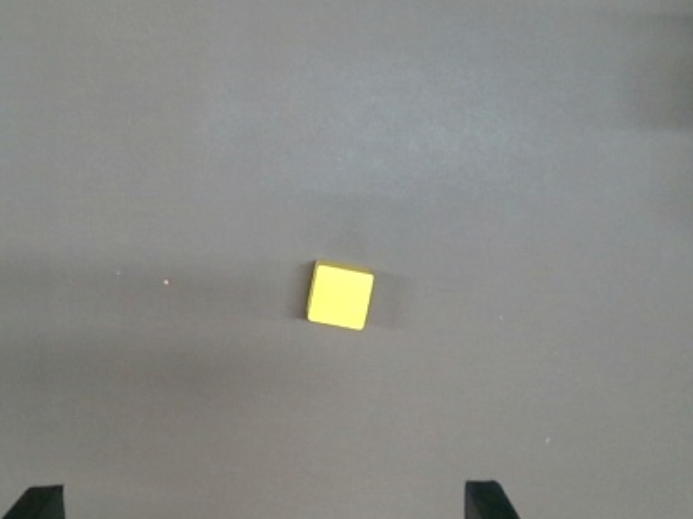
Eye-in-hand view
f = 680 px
Depth of the point at x=175, y=346 from the viewer?
A) 0.923 m
B) 0.431 m
C) 0.631 m
C)
What's the depth of the point at x=609, y=55 in this frame?
A) 0.326 m
B) 0.619 m
C) 1.175 m
B)
Quick one: depth of the point at x=356, y=269?
A) 0.890 m
B) 0.631 m
C) 1.256 m
B)
Estimate how far from the lens the block located at x=340, y=297 is.
A) 1.694 m
B) 0.831 m
C) 1.187 m
D) 0.582 m
D)
What distance is there between the point at x=175, y=346 and the point at x=356, y=269?
A) 0.044 m
B) 0.022 m
C) 0.184 m
D) 0.090 m
C)
Distance of the point at x=609, y=55 relative to the block located at x=340, y=297?
A) 0.219 m
B) 0.328 m
C) 0.493 m
B)
Estimate the distance from the camera to the point at x=301, y=273.
A) 0.629 m
B) 0.412 m
A)
